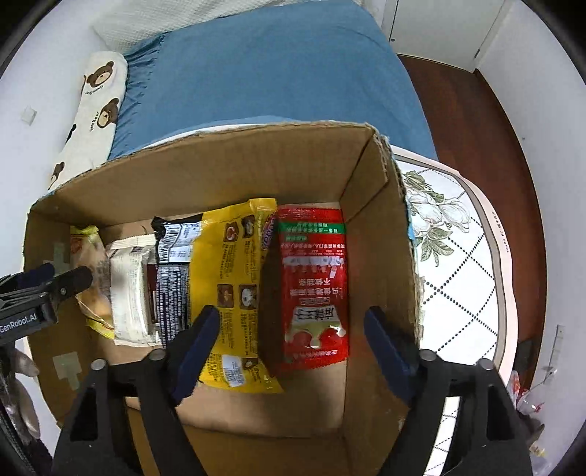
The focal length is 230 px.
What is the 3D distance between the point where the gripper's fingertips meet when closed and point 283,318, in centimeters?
7.4

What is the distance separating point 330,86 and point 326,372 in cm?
79.3

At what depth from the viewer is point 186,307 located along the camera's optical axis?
7.00 inches

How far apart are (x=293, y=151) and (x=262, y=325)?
0.148 metres

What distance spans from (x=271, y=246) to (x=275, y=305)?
0.055 meters

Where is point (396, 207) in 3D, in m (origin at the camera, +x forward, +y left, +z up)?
(0.106, -0.053, 0.019)

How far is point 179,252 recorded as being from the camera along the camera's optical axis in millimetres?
189

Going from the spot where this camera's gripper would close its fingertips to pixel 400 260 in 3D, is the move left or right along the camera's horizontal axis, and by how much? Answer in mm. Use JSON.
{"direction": "right", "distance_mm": 54}

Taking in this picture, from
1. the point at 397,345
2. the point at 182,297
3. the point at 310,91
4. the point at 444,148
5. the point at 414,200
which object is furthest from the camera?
the point at 444,148

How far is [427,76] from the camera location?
93.8cm

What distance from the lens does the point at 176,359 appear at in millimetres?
65

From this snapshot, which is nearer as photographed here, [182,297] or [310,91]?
[182,297]

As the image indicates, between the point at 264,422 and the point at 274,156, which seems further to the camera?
the point at 264,422

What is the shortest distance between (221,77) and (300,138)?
0.861 meters

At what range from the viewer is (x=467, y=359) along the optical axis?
18.1cm

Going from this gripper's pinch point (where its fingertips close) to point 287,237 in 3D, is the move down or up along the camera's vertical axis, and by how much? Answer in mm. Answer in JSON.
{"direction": "up", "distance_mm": 43}

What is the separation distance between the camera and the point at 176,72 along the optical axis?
2.288ft

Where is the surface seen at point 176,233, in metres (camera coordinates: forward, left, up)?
(0.198, 0.116, 0.011)

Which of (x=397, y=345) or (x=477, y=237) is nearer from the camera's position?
(x=397, y=345)

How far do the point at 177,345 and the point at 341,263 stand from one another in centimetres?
16.1

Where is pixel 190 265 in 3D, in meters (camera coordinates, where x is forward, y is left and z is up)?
(0.181, 0.091, -0.018)

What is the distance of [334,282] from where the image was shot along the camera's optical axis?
20.2 centimetres

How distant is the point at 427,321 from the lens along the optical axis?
7.61 inches

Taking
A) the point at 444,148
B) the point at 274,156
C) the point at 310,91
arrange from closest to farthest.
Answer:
the point at 274,156 < the point at 310,91 < the point at 444,148

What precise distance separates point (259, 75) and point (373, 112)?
0.435m

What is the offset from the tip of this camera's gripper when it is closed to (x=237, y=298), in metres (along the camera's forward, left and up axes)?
(0.041, 0.046, -0.006)

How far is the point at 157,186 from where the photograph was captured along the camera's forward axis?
14.9 cm
